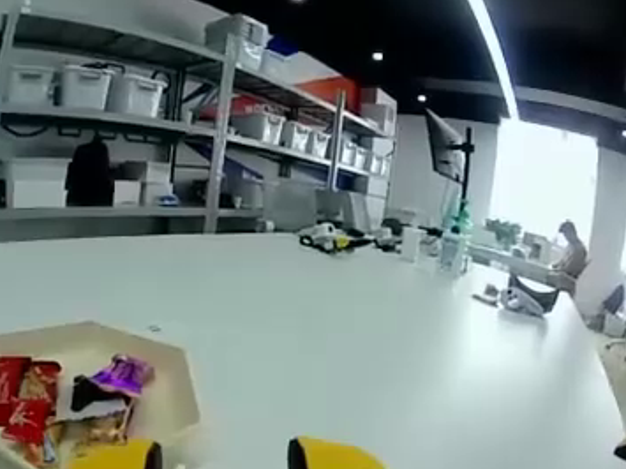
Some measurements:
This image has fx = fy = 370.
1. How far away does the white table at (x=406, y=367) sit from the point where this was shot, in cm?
43.3 centimeters
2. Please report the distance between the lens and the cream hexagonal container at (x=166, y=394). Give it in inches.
10.5 inches
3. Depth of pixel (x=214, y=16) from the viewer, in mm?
2900 millimeters
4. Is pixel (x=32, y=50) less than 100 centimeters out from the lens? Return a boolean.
false
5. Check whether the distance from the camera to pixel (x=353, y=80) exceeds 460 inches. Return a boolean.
false
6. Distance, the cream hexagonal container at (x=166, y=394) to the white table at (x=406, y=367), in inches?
11.5 inches
